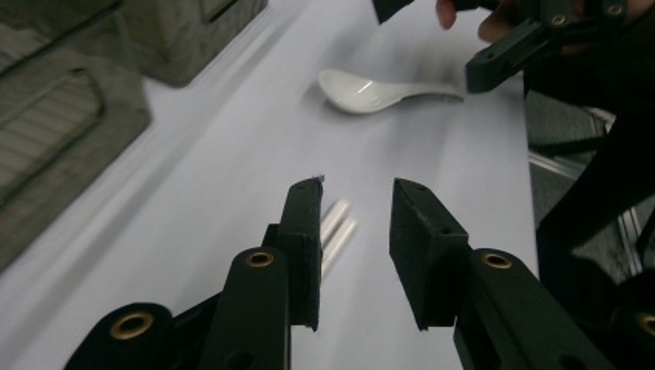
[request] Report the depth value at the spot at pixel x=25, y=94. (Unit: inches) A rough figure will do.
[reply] around 5 in
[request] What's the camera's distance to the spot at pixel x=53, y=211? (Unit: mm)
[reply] around 163 mm
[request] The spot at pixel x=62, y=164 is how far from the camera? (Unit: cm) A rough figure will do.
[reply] around 16 cm
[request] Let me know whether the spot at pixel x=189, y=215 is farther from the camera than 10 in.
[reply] nope
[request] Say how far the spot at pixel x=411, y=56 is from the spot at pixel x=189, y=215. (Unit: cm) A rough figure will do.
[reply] around 24 cm
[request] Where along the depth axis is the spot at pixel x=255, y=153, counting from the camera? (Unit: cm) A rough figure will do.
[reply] around 22 cm
